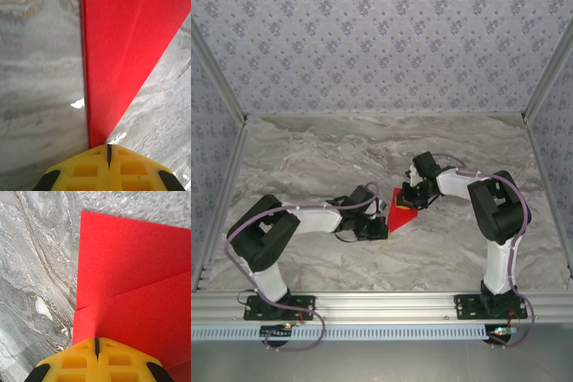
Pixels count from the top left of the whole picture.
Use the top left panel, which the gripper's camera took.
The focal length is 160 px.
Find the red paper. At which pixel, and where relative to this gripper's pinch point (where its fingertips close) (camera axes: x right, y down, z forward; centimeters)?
(116,60), offset (0.3, -5.3, -1.2)

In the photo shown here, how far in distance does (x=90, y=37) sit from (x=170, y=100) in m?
0.087

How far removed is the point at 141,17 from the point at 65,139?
0.074 metres

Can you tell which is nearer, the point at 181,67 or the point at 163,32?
the point at 163,32

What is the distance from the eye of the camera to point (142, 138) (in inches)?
4.45

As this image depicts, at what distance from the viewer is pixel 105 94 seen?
0.268 feet

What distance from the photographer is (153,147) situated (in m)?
0.125

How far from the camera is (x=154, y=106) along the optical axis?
0.363 ft

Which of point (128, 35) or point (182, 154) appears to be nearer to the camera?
point (128, 35)

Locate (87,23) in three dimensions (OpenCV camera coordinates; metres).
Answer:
(-0.004, -0.031, 0.067)

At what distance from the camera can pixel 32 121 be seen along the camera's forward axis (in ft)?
0.213

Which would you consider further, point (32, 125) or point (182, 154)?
point (182, 154)

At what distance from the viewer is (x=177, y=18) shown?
0.329 feet

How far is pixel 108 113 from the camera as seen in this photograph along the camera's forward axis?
8.6 centimetres

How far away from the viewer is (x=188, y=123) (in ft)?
0.504

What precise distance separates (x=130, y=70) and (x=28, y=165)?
69mm

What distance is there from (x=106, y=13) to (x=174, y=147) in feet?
0.455

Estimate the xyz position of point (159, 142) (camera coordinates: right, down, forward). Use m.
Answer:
(0.055, 0.040, 0.129)
